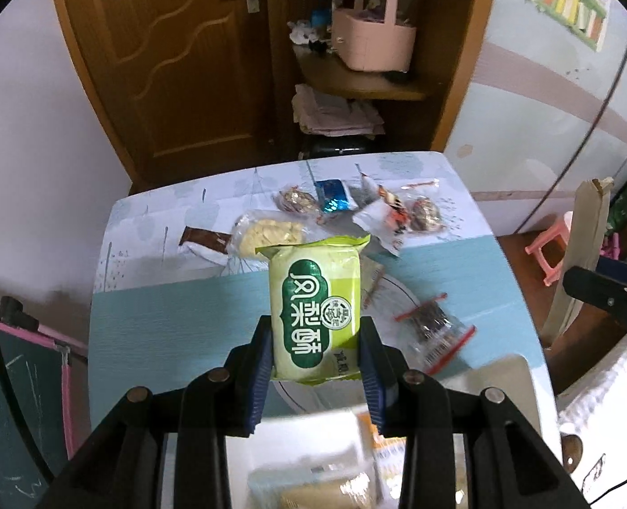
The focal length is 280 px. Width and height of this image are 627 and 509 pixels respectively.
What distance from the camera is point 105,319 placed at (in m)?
0.313

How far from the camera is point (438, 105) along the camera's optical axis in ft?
1.761

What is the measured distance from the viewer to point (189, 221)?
0.399 metres

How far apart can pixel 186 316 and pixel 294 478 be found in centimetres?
23.8

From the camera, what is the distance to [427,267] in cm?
36.2

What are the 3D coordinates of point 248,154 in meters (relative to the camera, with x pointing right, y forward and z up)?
(-0.331, 1.320, 0.513)

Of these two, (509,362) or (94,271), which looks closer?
(509,362)

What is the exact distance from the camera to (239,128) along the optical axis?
3.894 feet

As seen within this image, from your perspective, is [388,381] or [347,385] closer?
[388,381]

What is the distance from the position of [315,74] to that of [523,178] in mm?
847

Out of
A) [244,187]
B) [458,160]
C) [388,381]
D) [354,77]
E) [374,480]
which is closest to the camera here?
[388,381]

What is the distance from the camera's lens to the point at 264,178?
44.4 cm

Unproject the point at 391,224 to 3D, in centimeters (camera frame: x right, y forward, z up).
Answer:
(9.9, 34.3, 3.8)

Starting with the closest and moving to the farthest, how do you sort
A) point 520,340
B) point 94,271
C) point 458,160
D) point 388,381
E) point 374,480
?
1. point 388,381
2. point 374,480
3. point 520,340
4. point 458,160
5. point 94,271

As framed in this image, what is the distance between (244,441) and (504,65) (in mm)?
853

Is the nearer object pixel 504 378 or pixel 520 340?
pixel 504 378

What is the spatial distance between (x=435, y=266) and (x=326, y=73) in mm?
544

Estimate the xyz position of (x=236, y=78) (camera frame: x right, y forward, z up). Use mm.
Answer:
(-322, 954, 741)

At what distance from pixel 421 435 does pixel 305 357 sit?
62 millimetres

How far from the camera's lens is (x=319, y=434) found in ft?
0.831

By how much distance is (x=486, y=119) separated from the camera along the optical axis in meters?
0.567

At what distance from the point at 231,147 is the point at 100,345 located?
1184 mm

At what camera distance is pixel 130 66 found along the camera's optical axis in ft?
2.465
